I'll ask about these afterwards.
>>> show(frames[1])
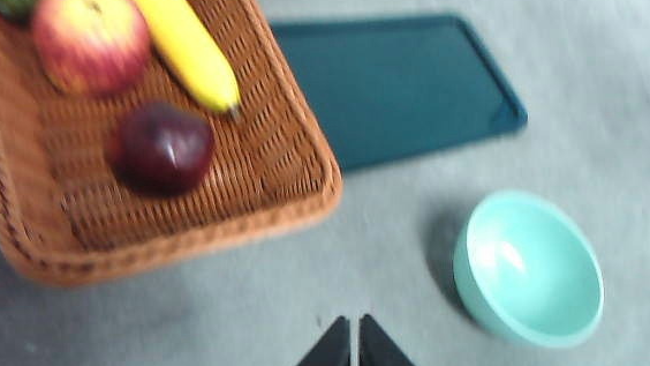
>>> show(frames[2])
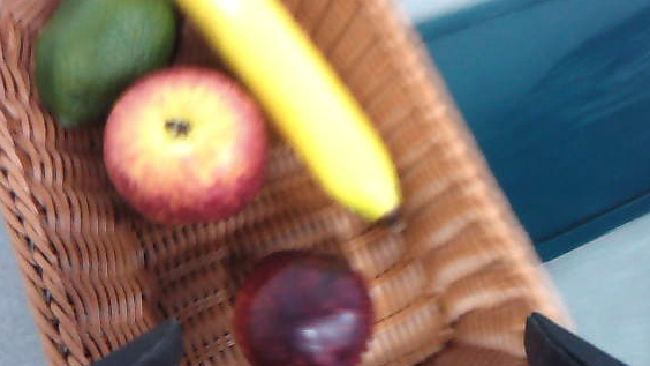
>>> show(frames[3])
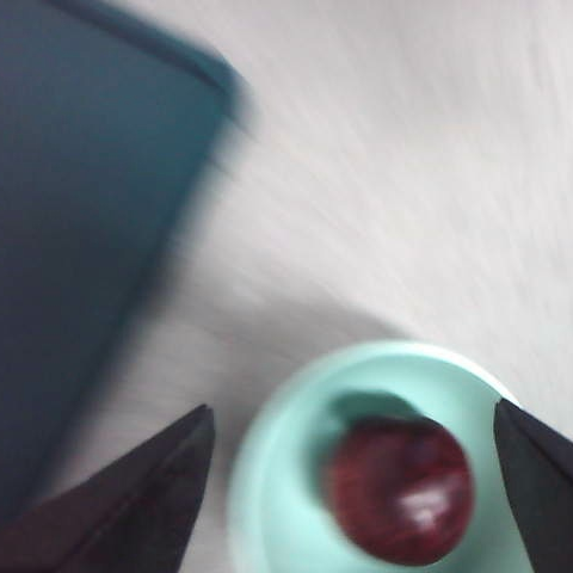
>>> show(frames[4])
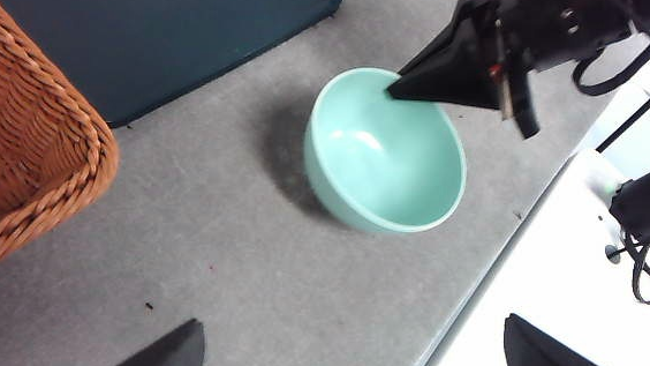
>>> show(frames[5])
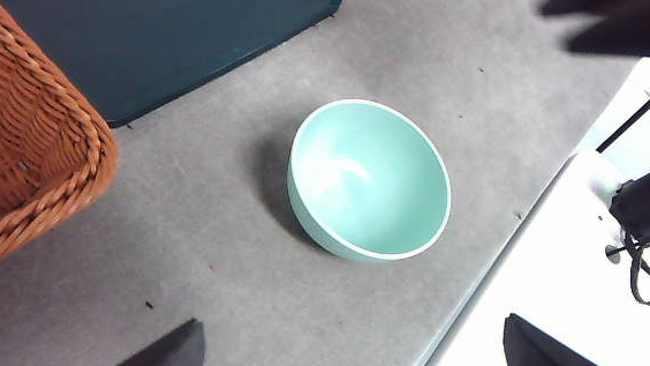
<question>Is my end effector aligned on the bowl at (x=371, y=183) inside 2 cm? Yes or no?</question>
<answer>No</answer>
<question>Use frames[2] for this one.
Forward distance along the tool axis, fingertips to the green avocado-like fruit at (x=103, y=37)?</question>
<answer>Approx. 14.8 cm</answer>
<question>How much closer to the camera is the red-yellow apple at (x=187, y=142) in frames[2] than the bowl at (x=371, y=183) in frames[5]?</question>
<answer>19.8 cm</answer>
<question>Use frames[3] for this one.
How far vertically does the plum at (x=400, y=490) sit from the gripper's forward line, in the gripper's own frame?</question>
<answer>Down: 7.2 cm</answer>
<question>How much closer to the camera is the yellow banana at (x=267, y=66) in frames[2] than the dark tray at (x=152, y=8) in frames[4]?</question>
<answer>13.2 cm</answer>
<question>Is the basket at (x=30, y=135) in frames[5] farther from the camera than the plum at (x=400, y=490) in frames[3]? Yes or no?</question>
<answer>Yes</answer>
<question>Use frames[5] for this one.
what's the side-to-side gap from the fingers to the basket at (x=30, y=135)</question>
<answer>Left: 18.3 cm</answer>
